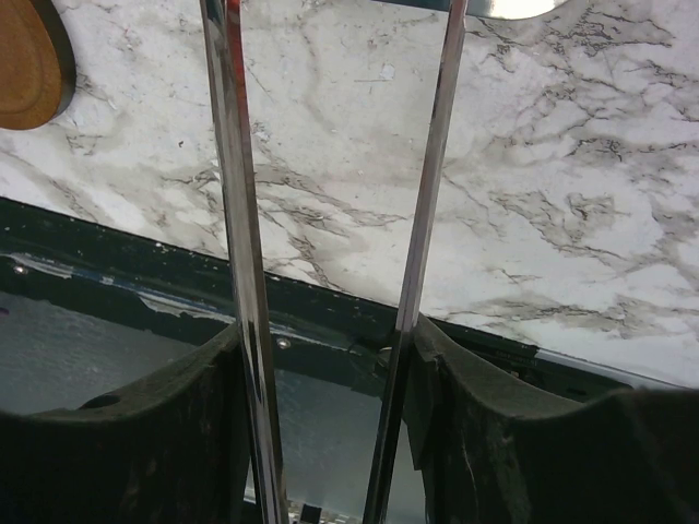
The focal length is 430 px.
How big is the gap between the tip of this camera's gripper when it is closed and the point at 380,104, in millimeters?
122

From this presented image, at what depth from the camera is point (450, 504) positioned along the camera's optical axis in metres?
0.08

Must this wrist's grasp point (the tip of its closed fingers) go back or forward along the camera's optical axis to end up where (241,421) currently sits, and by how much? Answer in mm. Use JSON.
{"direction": "back", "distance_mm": 40}

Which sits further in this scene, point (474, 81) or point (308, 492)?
point (308, 492)

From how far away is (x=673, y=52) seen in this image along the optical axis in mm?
178

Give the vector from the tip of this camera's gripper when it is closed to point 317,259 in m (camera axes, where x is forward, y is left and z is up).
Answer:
(0.153, 0.017, 0.022)

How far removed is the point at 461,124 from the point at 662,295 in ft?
0.57

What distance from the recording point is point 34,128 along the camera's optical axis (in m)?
0.25

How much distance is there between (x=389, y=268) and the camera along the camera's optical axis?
0.29 m

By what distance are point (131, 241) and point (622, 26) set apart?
329mm

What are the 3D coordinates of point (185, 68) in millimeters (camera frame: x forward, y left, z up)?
(223, 87, 102)

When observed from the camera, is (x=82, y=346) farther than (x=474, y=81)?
Yes

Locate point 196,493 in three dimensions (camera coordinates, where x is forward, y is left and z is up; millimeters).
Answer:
(77, 28, -42)

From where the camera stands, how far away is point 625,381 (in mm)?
332

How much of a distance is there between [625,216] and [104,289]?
0.40 m

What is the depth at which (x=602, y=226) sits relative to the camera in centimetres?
24.2

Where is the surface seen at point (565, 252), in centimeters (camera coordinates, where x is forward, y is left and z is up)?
(25.9, -12.9, 0.7)

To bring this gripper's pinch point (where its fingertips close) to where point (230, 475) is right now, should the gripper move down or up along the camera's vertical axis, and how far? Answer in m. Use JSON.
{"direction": "down", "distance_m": 0.031}

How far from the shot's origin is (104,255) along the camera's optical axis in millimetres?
346

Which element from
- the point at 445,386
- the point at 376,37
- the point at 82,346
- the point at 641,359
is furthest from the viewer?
the point at 82,346

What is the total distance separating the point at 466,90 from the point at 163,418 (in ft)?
0.64

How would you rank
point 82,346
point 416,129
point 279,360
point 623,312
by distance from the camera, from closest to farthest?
point 416,129 → point 623,312 → point 279,360 → point 82,346

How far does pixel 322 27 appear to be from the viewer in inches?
7.77

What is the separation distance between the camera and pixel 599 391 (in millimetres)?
337

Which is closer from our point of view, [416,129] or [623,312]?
[416,129]

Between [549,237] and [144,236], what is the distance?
28.0 cm

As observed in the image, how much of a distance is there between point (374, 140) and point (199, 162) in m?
0.11
